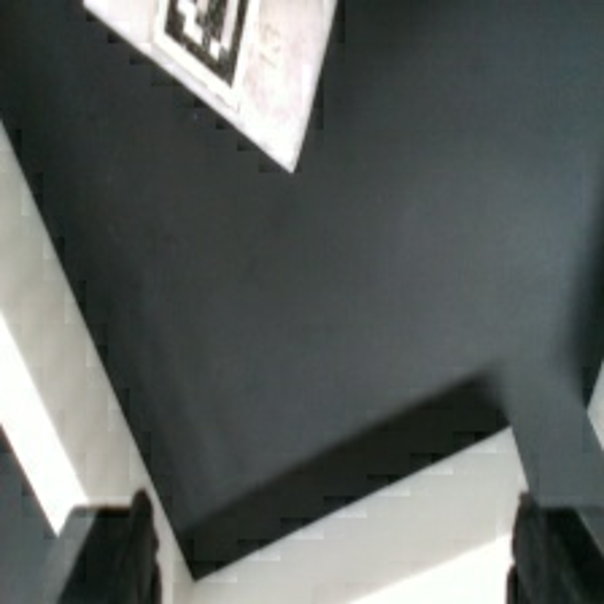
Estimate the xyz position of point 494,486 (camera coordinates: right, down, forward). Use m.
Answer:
(0.069, 0.039, 0.158)

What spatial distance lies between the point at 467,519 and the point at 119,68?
152 millimetres

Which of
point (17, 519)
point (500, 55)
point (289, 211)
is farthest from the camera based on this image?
point (17, 519)

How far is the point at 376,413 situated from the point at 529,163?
7.4cm

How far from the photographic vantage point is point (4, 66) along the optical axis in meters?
0.149

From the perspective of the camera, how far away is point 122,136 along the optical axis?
0.494ft

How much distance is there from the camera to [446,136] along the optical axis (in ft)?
0.455

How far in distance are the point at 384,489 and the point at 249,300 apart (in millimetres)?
72

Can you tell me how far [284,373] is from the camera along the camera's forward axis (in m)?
0.169

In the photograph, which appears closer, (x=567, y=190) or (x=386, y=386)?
(x=567, y=190)

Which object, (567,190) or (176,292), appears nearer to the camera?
(567,190)

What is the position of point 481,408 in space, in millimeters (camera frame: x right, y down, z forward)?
(67, 24, 164)

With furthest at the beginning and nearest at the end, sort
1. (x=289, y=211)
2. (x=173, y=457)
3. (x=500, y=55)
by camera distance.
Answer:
(x=173, y=457)
(x=289, y=211)
(x=500, y=55)

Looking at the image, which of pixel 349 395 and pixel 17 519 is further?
pixel 17 519

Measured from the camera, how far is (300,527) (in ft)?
0.619

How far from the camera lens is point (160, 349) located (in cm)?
17.1

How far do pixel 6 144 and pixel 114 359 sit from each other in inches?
2.30

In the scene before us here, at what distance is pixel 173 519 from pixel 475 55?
0.163 metres

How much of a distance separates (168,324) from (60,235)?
0.044 m

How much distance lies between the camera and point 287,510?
0.187m

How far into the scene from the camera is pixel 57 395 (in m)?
0.156

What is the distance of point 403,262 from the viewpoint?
0.152m

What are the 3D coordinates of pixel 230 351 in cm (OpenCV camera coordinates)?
(-3.0, 1.2, 16.9)
